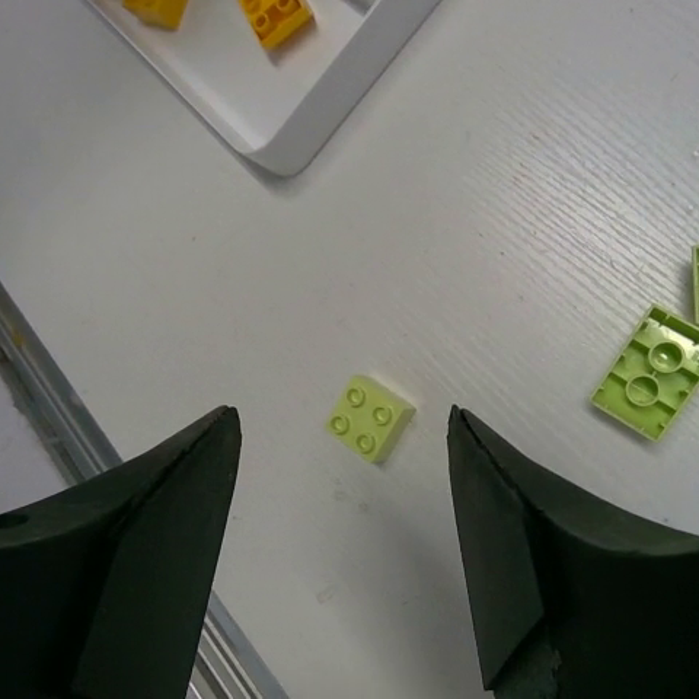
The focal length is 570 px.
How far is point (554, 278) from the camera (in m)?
0.265
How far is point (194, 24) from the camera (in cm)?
35.1
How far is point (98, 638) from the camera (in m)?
0.073
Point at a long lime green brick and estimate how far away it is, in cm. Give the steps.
Pixel: (669, 356)
Endpoints: (624, 423), (689, 325)
Size in pixels = √((689 − 624)² + (423 − 325)²) = 118 px
Physical size ≈ 4.7 cm
Distance from the camera = focal length × physical size / size in pixels = 570 × 4.7 / 118 = 22.7 cm
